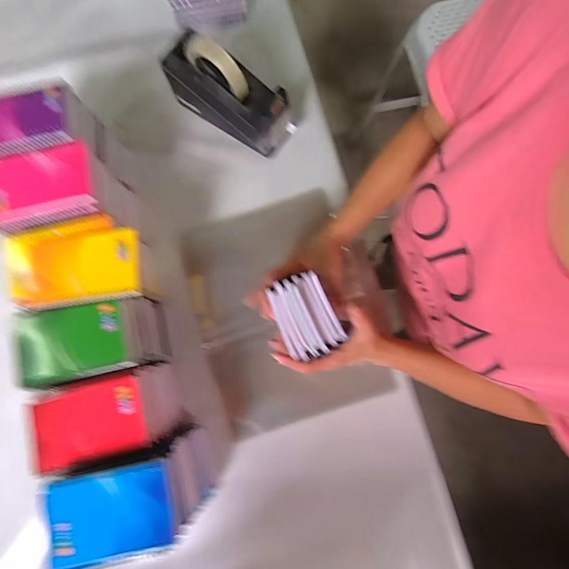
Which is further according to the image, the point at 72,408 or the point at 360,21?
the point at 360,21

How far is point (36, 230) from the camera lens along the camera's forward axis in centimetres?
40.3

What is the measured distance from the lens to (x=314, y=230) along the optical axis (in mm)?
517

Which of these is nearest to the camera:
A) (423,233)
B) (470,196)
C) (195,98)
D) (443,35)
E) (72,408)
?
(470,196)

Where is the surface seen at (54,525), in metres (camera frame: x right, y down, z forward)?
(-0.238, 0.249, 0.338)

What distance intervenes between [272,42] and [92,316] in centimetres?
55.5

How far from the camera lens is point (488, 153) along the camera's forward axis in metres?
0.237

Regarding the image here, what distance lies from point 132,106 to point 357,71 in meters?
1.421

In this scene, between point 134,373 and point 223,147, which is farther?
point 223,147

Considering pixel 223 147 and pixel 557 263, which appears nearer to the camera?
pixel 557 263

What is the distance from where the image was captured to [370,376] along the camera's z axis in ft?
1.542

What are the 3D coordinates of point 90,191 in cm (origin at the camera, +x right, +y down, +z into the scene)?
(-25.3, -12.1, 42.6)

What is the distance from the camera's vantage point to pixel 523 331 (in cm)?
24.7

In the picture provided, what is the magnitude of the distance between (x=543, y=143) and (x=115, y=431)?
0.475 meters

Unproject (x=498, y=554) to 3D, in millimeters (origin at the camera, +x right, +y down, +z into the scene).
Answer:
(642, 808, 977)

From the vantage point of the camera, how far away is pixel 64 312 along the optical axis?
15.31 inches

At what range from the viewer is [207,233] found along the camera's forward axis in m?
0.522

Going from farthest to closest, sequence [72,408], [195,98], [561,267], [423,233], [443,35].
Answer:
[443,35] > [195,98] > [72,408] > [423,233] > [561,267]

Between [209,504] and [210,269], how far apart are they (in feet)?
1.087

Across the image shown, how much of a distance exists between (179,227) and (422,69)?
0.847m

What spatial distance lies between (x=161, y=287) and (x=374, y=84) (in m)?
1.674

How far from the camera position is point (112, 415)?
38.6cm

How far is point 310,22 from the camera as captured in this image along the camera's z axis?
147.4 centimetres
